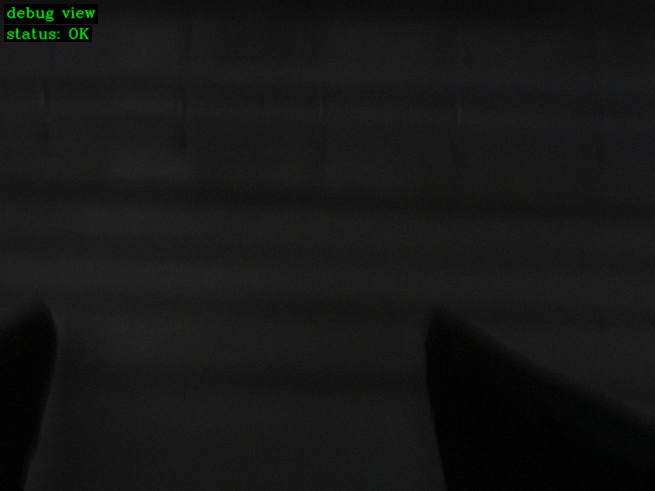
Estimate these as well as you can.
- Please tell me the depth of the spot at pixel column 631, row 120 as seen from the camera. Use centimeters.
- I'd estimate 17.3 centimetres.
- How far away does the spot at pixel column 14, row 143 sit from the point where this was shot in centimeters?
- The spot at pixel column 14, row 143 sits about 15.9 centimetres away.
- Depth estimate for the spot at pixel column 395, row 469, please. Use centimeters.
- Looks like 15.4 centimetres.
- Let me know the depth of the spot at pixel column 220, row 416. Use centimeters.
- I'd say 15.3 centimetres.
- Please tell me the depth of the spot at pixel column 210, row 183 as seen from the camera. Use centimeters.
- Estimated at 16.1 centimetres.
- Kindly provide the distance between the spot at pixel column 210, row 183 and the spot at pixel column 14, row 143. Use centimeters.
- It comes to 5.0 centimetres.
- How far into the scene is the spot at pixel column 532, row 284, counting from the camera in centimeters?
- Roughly 16.4 centimetres from the viewpoint.
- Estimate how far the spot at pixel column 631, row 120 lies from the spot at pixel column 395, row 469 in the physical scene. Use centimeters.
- Straight line: 10.4 centimetres.
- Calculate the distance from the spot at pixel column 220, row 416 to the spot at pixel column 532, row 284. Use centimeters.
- Looks like 8.0 centimetres.
